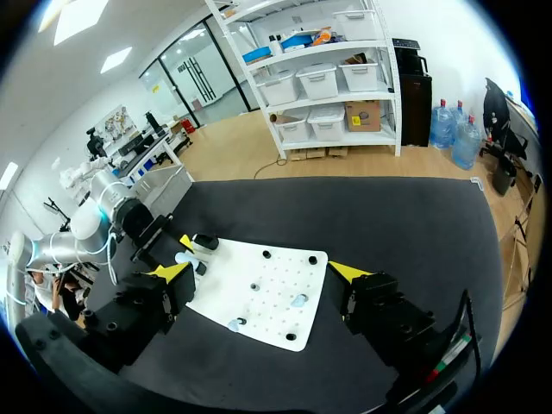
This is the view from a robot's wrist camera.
Question: What margin of depth does the spot at (285, 115) have over the case at (183, 257)? A rough figure will do. Spell it out.
Answer: One hundred twenty-six centimetres.

Question: How much distance separates the camera from the earbuds at (299, 300)? A rough figure will do. Spell it out.
Answer: Twenty-three centimetres.

Question: Guess how far the board at (268, 285) is from the lens. A rough figure will do. Spell it out.
Answer: Twenty-six centimetres.

